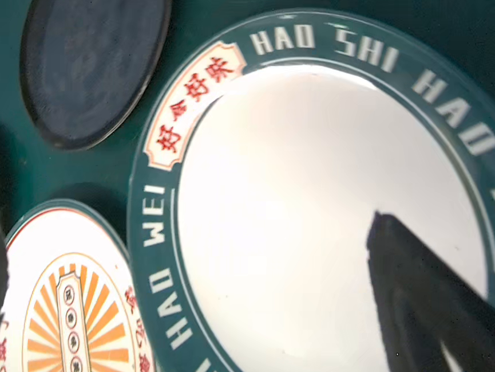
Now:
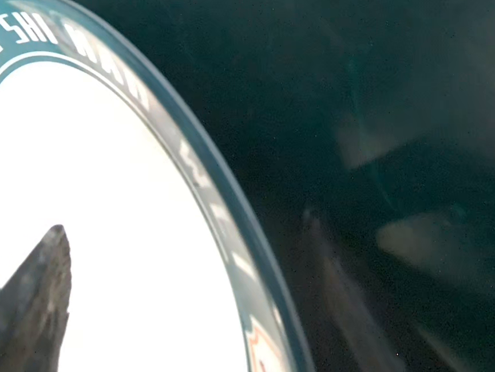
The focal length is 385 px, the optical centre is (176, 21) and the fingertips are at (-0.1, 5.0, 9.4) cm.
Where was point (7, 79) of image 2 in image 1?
[293, 66]
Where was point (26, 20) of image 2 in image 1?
[371, 46]
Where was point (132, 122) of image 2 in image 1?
[433, 157]
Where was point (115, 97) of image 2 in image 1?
[426, 132]
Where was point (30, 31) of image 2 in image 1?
[364, 53]
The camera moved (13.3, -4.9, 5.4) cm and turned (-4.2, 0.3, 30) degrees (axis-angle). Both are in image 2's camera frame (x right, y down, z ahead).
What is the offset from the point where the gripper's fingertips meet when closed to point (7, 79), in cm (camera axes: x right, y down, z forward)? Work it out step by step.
Match in image 1: (293, 66)
Lens distortion: small
Corrected for the turn = (293, 66) rotated by (4.2, -0.3, -30) degrees = (290, -25)
Disparity in x = 290 - 7 = 283 px
Pixels from centre = 290 - 176 = 114 px
Depth = (focal length × move right - pixels from centre × move ahead) / disparity = (385 × 13.3 - 114 × 5.4) / 283 = (5120.5 - 615.6) / 283 = 4504.9 / 283 = 15.9 cm
Right of the camera = (x - centre x) × depth / focal length = (7 - 176) × 15.9 / 385 = -7.0 cm
Down from the camera = (y - centre y) × depth / focal length = (79 - 21) × 15.9 / 385 = 2.4 cm
Offset = (right, down, depth) - fingertips = (-7.0, 2.4, 15.9) - (-0.1, 5.0, 9.4) = (-6.9, -2.6, 6.5) cm
If I closed now, would that point be between the fingertips? no
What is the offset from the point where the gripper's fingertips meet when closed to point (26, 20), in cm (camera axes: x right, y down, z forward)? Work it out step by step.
Match in image 1: (371, 46)
Lens distortion: small
Corrected for the turn = (371, 46) rotated by (4.2, -0.3, -30) degrees = (349, -82)
Disparity in x = 349 - 26 = 323 px
Pixels from centre = 349 - 176 = 173 px
Depth = (focal length × move right - pixels from centre × move ahead) / disparity = (385 × 13.3 - 173 × 5.4) / 323 = (5120.5 - 934.2) / 323 = 4186.3 / 323 = 13.0 cm
Right of the camera = (x - centre x) × depth / focal length = (26 - 176) × 13.0 / 385 = -5.1 cm
Down from the camera = (y - centre y) × depth / focal length = (20 - 21) × 13.0 / 385 = 0.0 cm
Offset = (right, down, depth) - fingertips = (-5.1, 0.0, 13.0) - (-0.1, 5.0, 9.4) = (-5.0, -5.0, 3.6) cm
If I closed now, would that point be between the fingertips? no
